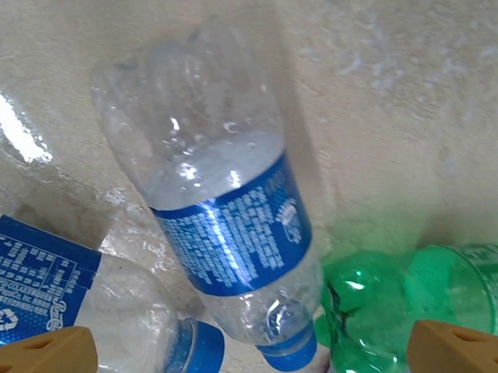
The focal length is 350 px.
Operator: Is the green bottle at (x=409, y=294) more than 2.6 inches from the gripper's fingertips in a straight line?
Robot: yes
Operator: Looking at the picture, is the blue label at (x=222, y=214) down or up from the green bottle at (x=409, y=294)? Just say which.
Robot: up
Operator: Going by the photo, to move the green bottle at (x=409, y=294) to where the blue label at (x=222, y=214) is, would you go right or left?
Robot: left
